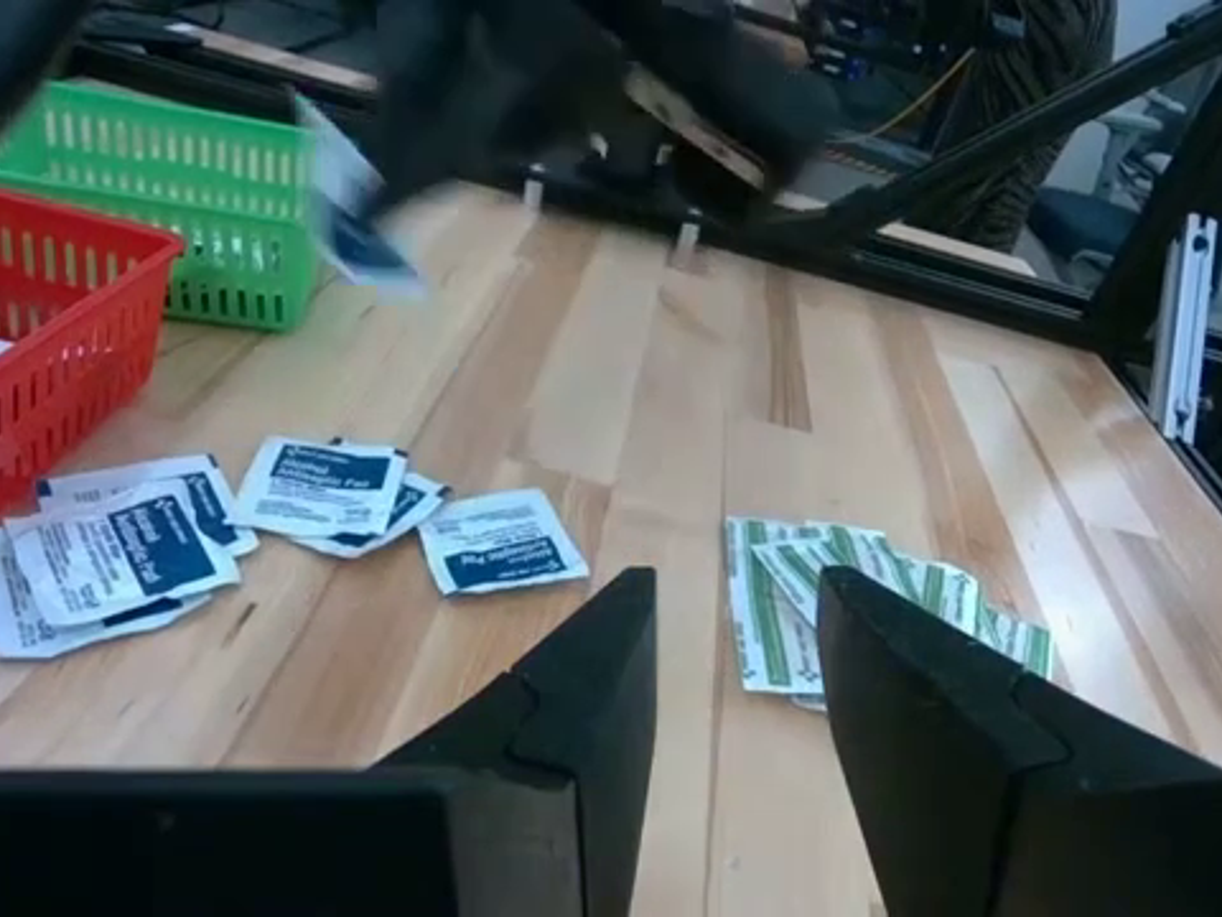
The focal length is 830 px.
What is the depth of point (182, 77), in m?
0.54
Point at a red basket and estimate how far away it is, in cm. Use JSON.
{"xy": [14, 268], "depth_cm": 28.7}
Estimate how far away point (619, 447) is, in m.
0.35
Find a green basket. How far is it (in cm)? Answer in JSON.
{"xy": [189, 169], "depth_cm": 38.5}
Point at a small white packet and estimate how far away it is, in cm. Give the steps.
Position in the image: (495, 536)
Edges: (427, 553), (563, 531)
Size in the image = sqrt((563 - 427)**2 + (553 - 531)**2) = 138 px
Physical size ~ 4.7 cm
Depth = focal length * physical size / size in the image = 830 * 4.7 / 138 = 28.3 cm
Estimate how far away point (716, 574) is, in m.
0.30
